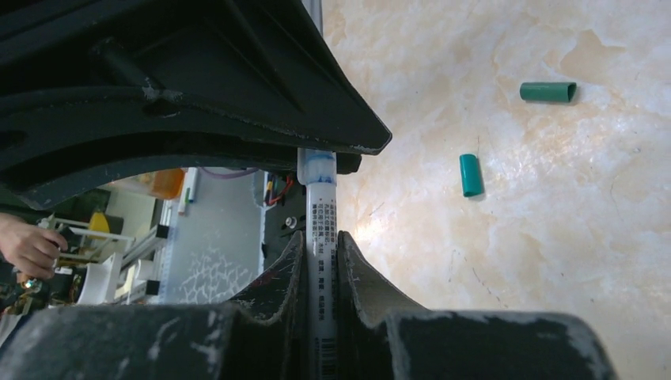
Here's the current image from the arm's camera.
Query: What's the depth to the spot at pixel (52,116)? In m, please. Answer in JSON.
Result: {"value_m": 0.076}
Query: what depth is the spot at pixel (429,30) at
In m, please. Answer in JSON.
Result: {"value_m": 0.325}
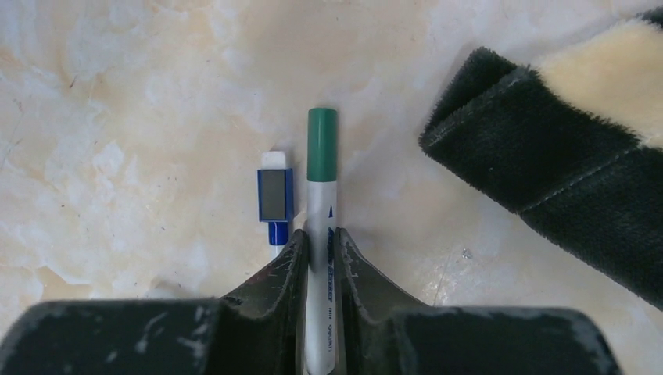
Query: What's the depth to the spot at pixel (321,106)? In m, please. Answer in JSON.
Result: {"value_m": 0.147}
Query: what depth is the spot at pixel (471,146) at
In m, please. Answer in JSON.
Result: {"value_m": 0.127}
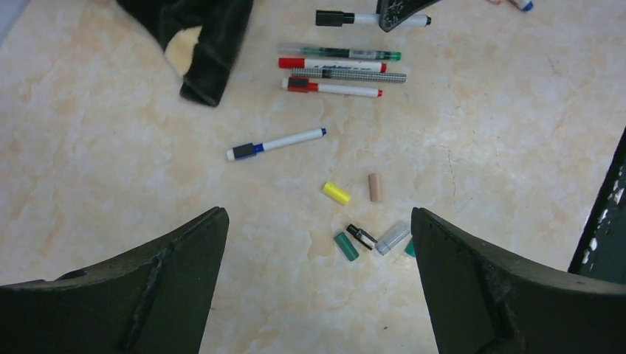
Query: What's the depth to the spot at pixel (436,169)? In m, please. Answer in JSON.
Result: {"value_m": 0.349}
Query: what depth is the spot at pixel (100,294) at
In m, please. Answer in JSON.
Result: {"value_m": 0.063}
